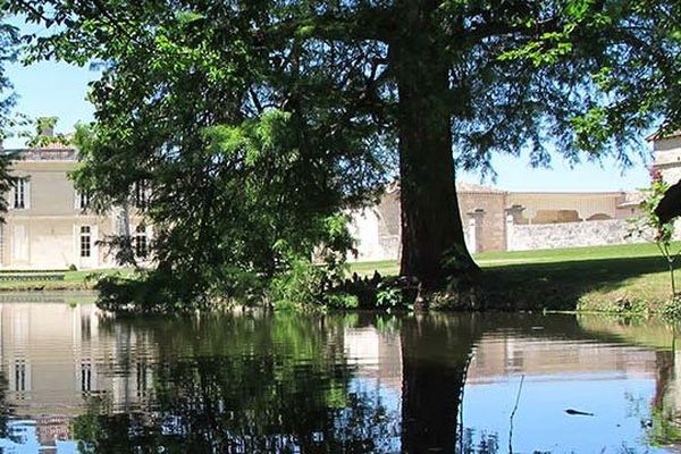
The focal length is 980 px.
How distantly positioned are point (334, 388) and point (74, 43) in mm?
5002

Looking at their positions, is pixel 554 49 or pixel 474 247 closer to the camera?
pixel 554 49

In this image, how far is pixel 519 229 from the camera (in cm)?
5019

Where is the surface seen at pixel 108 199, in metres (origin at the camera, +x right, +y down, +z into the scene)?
(-5.57, -0.67, 23.47)

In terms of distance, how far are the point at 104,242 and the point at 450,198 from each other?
8441mm

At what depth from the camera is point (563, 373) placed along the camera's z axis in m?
10.1

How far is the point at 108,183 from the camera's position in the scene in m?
22.4

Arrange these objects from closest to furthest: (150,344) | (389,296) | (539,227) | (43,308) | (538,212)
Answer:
(150,344) < (389,296) < (43,308) < (539,227) < (538,212)

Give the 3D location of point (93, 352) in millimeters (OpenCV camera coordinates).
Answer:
(-3505, 1781, 13875)

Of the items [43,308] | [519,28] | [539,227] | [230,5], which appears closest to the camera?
[230,5]

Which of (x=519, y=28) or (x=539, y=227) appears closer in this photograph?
(x=519, y=28)

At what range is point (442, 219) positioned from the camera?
2177 centimetres

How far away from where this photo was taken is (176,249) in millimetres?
20016

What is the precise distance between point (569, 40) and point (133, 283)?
1087 cm

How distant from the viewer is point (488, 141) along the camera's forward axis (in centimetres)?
2098

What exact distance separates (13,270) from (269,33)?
52800 mm

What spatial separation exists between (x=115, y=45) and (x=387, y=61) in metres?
9.87

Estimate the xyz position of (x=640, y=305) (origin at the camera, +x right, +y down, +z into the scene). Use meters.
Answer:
(5.57, 1.46, 18.12)

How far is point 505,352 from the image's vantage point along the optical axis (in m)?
12.1

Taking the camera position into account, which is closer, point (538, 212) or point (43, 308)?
point (43, 308)

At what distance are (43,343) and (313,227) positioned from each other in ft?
19.2

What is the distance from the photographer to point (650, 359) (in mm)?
11039

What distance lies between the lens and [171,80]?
16141mm
